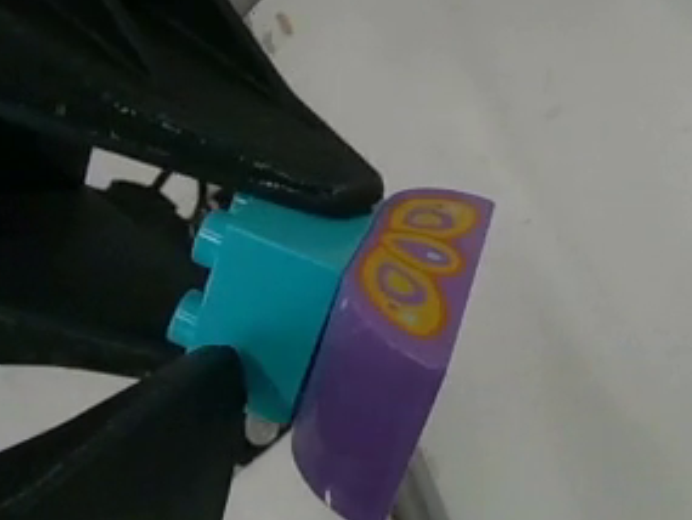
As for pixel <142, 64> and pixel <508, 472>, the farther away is pixel <508, 472>.
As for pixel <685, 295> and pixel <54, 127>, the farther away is pixel <685, 295>.
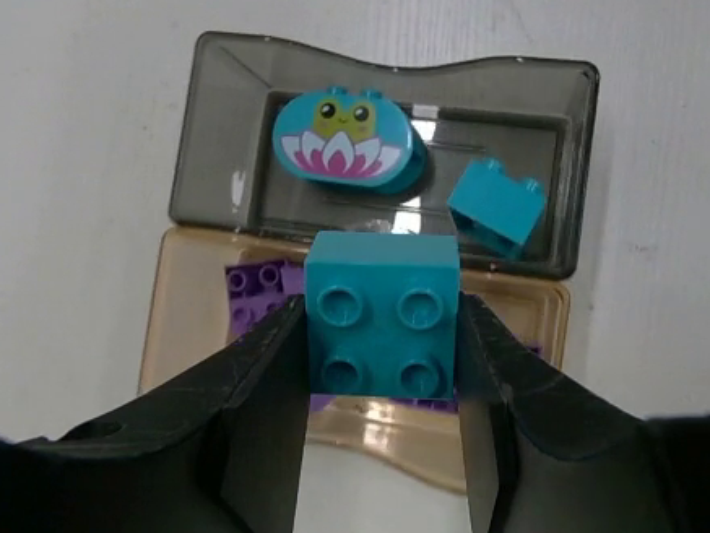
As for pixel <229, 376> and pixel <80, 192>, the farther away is pixel <80, 192>.
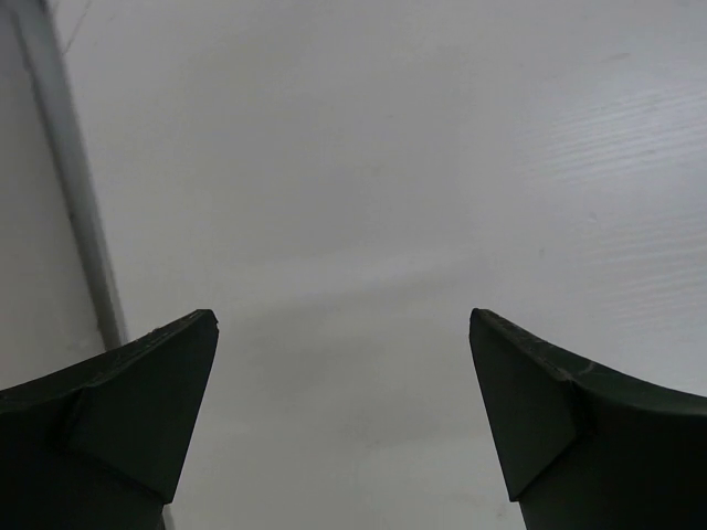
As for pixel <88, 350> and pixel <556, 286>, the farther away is pixel <88, 350>.
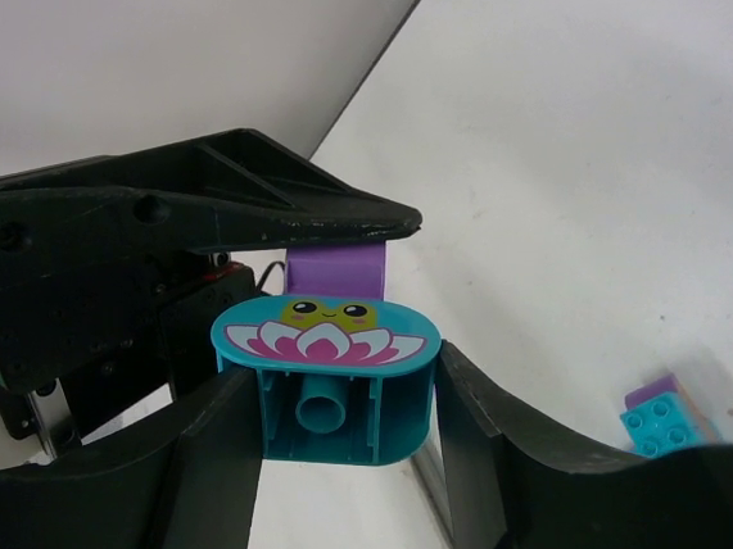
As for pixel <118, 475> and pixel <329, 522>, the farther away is pixel <329, 522>.
